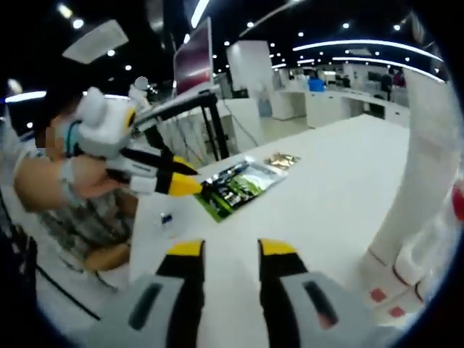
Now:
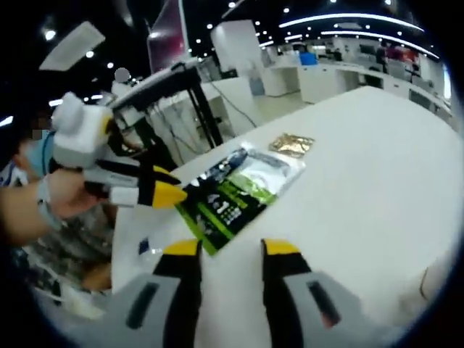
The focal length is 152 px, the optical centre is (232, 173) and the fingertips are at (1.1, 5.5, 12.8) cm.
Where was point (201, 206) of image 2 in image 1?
[214, 195]
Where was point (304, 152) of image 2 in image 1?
[289, 166]
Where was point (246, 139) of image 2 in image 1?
[249, 154]
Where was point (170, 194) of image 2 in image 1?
[186, 185]
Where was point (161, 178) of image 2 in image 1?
[179, 169]
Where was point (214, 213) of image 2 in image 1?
[223, 199]
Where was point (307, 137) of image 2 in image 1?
[294, 156]
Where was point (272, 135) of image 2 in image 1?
[268, 152]
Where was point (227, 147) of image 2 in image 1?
[232, 159]
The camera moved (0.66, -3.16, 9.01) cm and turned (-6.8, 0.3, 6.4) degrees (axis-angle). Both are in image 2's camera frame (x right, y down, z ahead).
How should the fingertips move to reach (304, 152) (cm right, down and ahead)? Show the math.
Match in image 1: (289, 166)
Lens distortion: too large to triangulate
Depth ≈ 20.8 cm
Right of the camera ≈ 10.9 cm
Down from the camera ≈ -3.1 cm
Offset = (right, down, depth) − fingertips = (10.9, -3.1, 20.8) − (1.1, 5.5, 12.8) = (9.8, -8.6, 8.0) cm
Would closing now pinch that exact spot? no
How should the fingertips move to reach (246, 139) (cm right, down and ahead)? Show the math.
Match in image 1: (249, 154)
Lens distortion: small
Without the rotation = (249, 154) rotated by (6.8, -0.3, -6.4) degrees = (245, 134)
Shift in y = 134 − 139 = -5 px, too small to triangulate
Depth ≈ 29.0 cm
Right of the camera = (x − centre x) × depth / focal length = (246 − 232) × 29.0 / 152 = 2.7 cm
Down from the camera = (y − centre y) × depth / focal length = (139 − 173) × 29.0 / 152 = -6.5 cm
Offset = (right, down, depth) − fingertips = (2.7, -6.5, 29.0) − (1.1, 5.5, 12.8) = (1.6, -12.0, 16.2) cm
Would closing now pinch that exact spot? no
